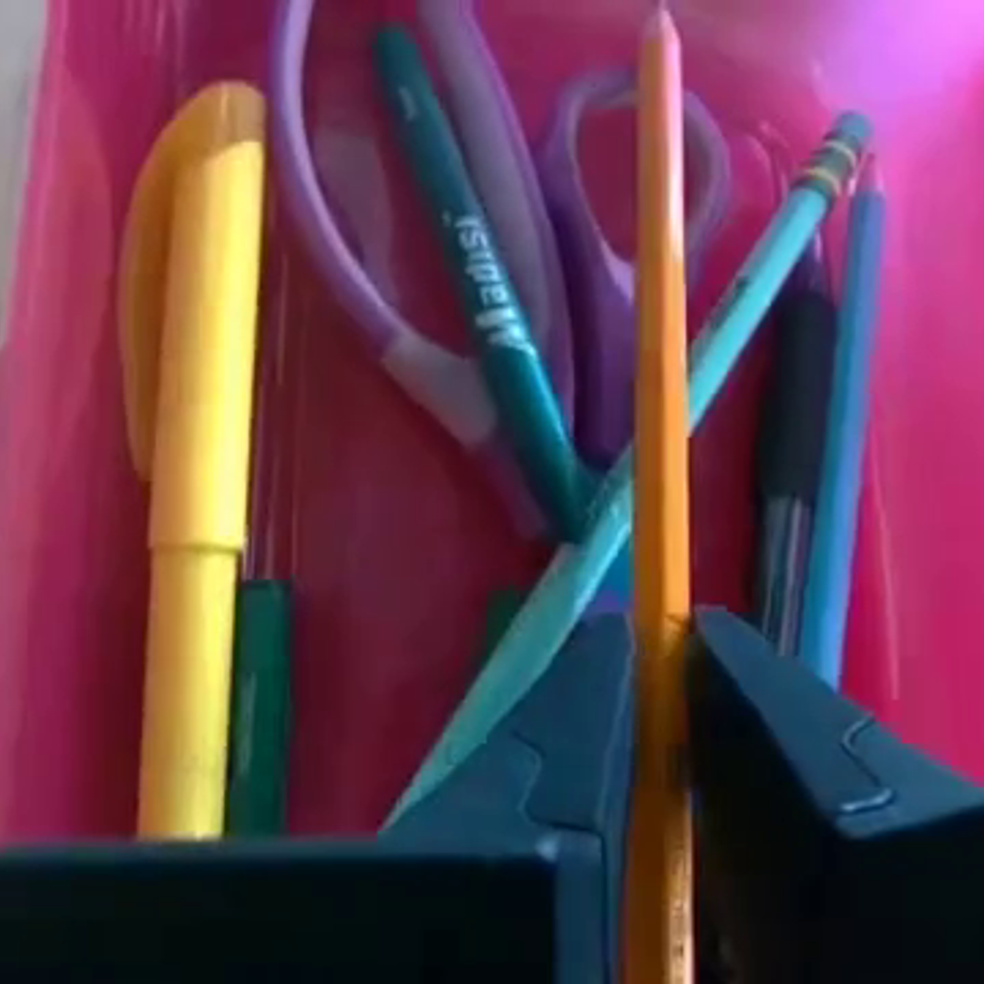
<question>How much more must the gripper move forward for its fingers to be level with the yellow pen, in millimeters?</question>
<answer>10 mm</answer>
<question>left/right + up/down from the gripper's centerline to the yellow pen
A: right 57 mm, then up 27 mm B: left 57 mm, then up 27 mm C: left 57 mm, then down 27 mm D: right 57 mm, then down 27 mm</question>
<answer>B</answer>
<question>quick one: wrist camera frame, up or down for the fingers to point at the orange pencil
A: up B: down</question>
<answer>A</answer>
